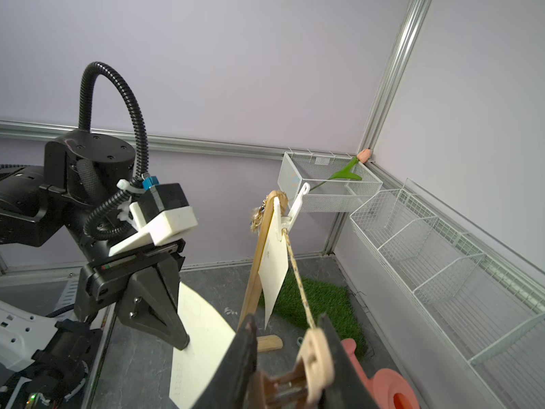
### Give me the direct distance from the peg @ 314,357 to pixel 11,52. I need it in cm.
71.1 centimeters.

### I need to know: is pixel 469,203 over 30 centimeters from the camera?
Yes.

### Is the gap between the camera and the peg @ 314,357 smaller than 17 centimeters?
Yes.

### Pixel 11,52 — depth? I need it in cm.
45.5 centimeters.

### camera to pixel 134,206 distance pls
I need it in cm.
20.0 centimeters.

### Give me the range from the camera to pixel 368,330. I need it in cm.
69.4 centimeters.

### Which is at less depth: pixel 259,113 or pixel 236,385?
Pixel 236,385.

